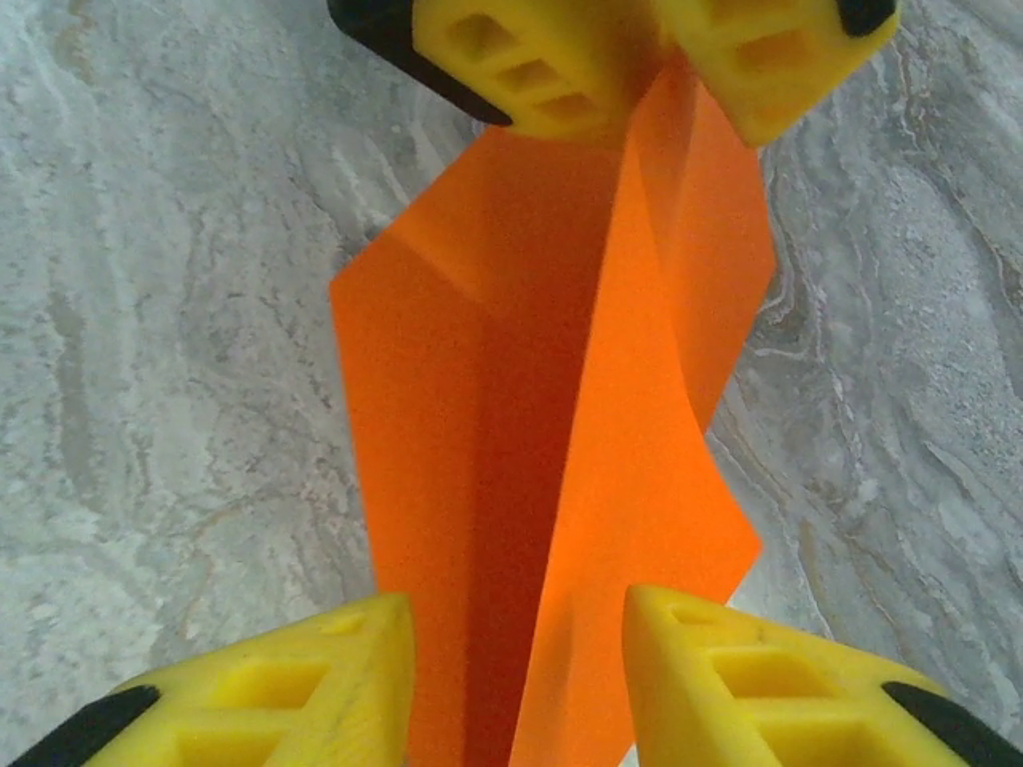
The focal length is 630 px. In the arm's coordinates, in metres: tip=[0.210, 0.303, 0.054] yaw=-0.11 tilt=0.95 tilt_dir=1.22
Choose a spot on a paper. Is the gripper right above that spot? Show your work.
Paper: at (480, 400)
Spot straight below the gripper: (463, 641)
Offset right in the image ≈ 0.002 m
Offset up in the image ≈ 0.053 m
Image right, in the arm's axes = (cos(yaw), sin(yaw)) = (cos(-0.11), sin(-0.11)) = (0.994, -0.110)
Image up, in the arm's axes = (-sin(yaw), cos(yaw)) = (0.110, 0.994)
Move = offset right · image right + offset up · image up = 0.002 · (0.994, -0.110) + 0.053 · (0.110, 0.994) = (0.008, 0.052) m
Goal = tip + move = (0.210, 0.303) + (0.008, 0.052) = (0.218, 0.355) m
Distance to move = √(0.008² + 0.052²) = 0.053 m
Lined up (within 0.02 m)? 0.053 ≥ 0.02, so no
